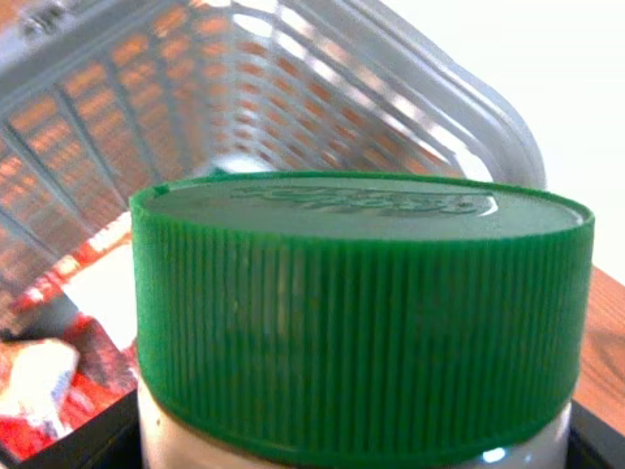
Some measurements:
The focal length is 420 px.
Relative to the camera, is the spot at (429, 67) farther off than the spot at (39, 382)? No.
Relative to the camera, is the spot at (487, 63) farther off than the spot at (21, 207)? Yes.
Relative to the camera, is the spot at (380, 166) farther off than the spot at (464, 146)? Yes.
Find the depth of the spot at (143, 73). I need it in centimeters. 31.2
